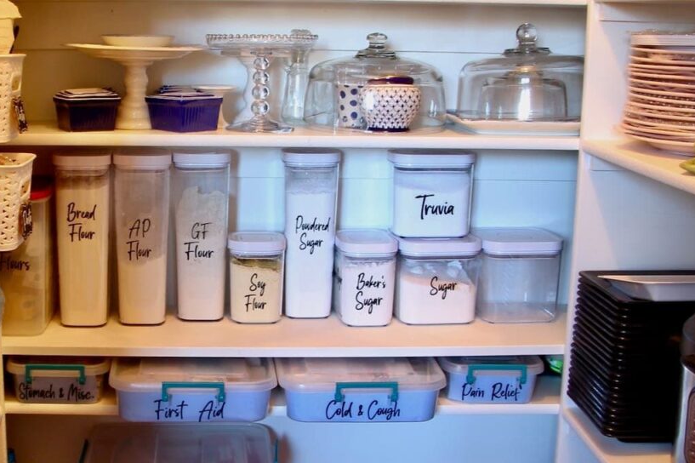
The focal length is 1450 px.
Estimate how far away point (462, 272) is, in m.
2.782
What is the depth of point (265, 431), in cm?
297.7
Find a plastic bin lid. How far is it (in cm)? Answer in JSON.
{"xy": [179, 458], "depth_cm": 286.1}
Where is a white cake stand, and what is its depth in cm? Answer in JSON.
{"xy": [134, 77], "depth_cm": 266.5}
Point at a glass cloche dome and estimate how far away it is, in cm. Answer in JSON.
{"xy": [376, 93], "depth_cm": 262.3}
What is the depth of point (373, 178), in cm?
289.0
